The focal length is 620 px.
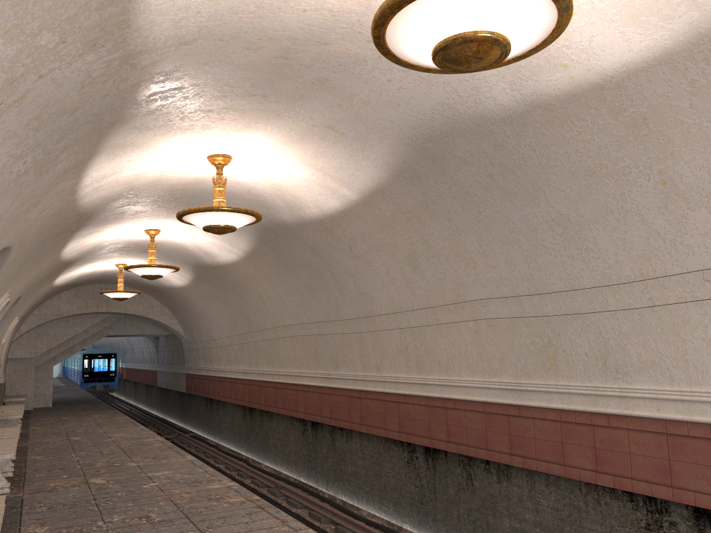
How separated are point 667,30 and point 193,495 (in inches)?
259

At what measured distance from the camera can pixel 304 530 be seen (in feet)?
18.6

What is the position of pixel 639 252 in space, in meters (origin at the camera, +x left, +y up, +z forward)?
(-2.41, 0.12, 5.23)

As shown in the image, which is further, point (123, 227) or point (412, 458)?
point (123, 227)

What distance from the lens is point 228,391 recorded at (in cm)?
1698

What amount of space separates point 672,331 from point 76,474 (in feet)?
26.0

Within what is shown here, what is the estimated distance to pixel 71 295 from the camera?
19.6m

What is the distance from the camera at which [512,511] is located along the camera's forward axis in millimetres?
7023

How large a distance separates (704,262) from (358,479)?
7.13 metres

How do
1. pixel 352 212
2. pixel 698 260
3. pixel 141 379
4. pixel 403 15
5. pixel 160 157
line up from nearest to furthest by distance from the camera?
1. pixel 403 15
2. pixel 698 260
3. pixel 160 157
4. pixel 352 212
5. pixel 141 379

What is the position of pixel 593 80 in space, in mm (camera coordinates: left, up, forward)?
(-1737, 1357, 4497)

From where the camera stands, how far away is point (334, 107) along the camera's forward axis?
5.96 m

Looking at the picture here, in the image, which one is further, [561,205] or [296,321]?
[296,321]

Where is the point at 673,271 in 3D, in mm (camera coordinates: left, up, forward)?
(-2596, -37, 5021)

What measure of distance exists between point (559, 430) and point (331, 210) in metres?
4.05

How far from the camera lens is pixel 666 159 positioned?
4616 mm

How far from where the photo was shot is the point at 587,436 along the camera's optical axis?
236 inches

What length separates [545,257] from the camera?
612 cm

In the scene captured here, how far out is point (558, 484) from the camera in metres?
6.42

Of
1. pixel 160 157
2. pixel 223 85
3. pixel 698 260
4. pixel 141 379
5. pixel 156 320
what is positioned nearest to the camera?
pixel 698 260

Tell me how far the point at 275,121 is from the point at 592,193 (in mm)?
3183

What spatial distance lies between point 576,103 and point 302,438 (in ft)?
31.3

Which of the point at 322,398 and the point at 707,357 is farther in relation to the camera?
the point at 322,398
